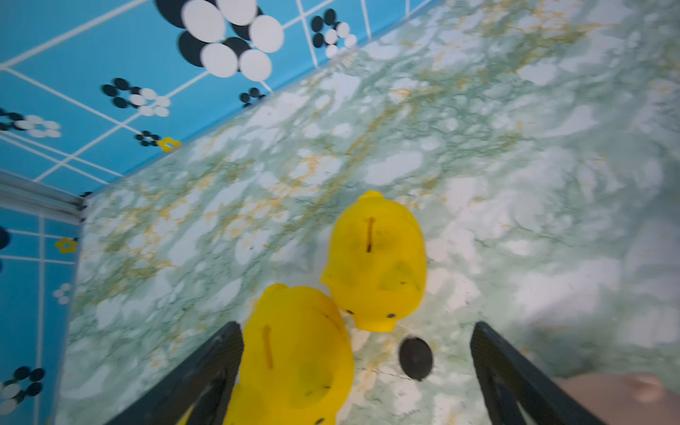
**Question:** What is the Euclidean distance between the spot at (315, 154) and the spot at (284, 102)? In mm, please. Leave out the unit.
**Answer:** 134

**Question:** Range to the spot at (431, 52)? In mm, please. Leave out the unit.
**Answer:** 395

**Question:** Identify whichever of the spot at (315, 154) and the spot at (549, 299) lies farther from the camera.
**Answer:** spot at (315, 154)

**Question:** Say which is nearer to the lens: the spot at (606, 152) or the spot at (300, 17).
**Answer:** spot at (606, 152)

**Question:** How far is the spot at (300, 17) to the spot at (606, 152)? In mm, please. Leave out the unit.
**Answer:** 471

